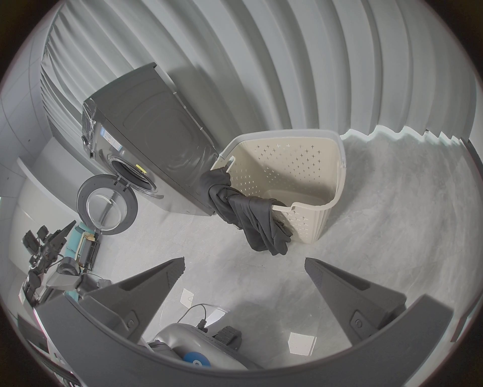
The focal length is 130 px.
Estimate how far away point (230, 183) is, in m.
0.40
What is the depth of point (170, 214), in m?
1.03
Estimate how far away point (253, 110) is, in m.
0.76
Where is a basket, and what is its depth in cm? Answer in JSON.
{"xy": [295, 167], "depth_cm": 48.7}
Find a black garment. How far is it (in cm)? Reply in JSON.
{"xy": [250, 213], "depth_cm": 33.4}
